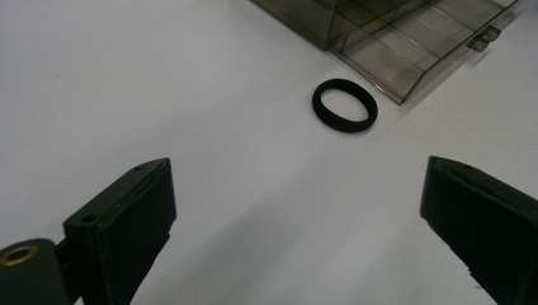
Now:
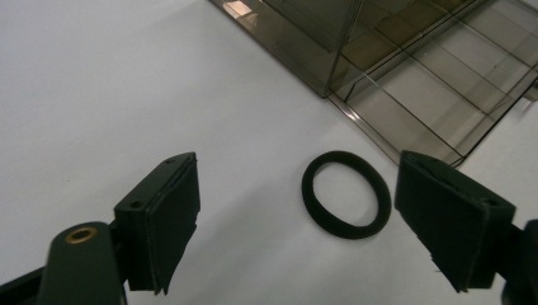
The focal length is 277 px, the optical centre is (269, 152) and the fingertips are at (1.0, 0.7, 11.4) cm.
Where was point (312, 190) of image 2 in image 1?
[320, 102]
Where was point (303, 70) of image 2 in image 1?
[308, 31]
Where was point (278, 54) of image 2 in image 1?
[289, 22]
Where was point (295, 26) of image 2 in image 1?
out of view
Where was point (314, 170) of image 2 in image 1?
[320, 93]
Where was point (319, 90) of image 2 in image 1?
[320, 45]
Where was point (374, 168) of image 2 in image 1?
[365, 89]
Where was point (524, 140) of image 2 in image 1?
[476, 79]
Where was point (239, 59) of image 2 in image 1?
[258, 26]
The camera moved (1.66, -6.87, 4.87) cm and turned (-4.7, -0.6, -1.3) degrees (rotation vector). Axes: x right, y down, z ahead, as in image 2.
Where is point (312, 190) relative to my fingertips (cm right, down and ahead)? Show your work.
In image 1: (320, 102)
Lens distortion: small
Corrected for the turn = (320, 102) rotated by (4.7, 0.6, 1.3) degrees = (325, 79)
Shift in y = 79 - 190 = -111 px
Pixels from centre = 79 - 152 = -73 px
Depth = (focal length * move down - pixels from centre * move ahead) / shift = (277 * (-6.87) - (-73) * 4.87) / (-111) = (-1902.99 - (-355.51)) / (-111) = -1547.48 / (-111) = 13.9 cm
Right of the camera = (x - centre x) * depth / focal length = (312 - 269) * 13.9 / 277 = 2.2 cm
Down from the camera = (y - centre y) * depth / focal length = (190 - 152) * 13.9 / 277 = 1.9 cm
From the fingertips = (right, down, depth) - fingertips = (2.2, 1.9, 13.9) - (1.0, 0.7, 11.4) = (1.2, 1.2, 2.5) cm
Between the fingers? no
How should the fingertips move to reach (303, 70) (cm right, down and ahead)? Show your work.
In image 1: (308, 31)
Lens distortion: small
Corrected for the turn = (308, 31) rotated by (4.7, 0.6, 1.3) degrees = (316, 4)
Shift in y = 4 - 70 = -66 px
Pixels from centre = 4 - 152 = -148 px
Depth = (focal length * move down - pixels from centre * move ahead) / shift = (277 * (-6.87) - (-148) * 4.87) / (-66) = (-1902.99 - (-720.76)) / (-66) = -1182.23 / (-66) = 17.9 cm
Right of the camera = (x - centre x) * depth / focal length = (303 - 269) * 17.9 / 277 = 2.2 cm
Down from the camera = (y - centre y) * depth / focal length = (70 - 152) * 17.9 / 277 = -5.3 cm
From the fingertips = (right, down, depth) - fingertips = (2.2, -5.3, 17.9) - (1.0, 0.7, 11.4) = (1.2, -6.0, 6.5) cm
Between the fingers? no
